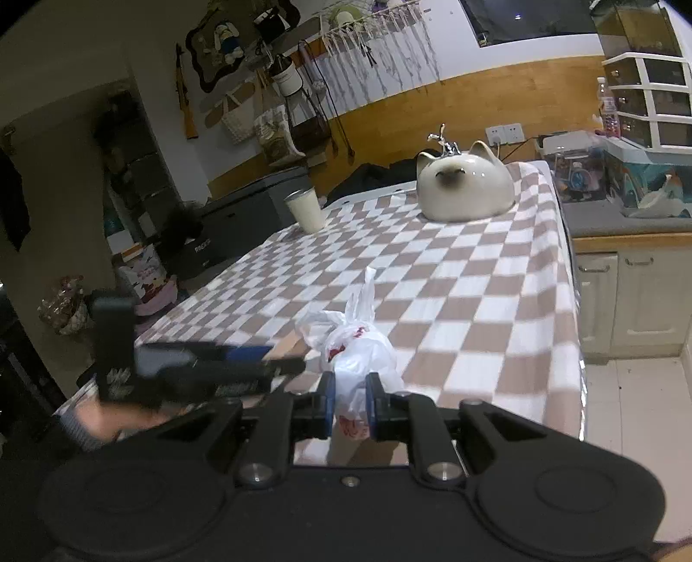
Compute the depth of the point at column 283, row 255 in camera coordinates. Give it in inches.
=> ~27.2in
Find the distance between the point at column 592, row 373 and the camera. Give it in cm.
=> ~90.6cm
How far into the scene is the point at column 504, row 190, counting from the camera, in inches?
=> ~17.9in
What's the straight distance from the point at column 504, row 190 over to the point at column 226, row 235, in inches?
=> ~69.7in
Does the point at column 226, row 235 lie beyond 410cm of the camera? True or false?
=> False
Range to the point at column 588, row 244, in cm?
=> ~74.3cm
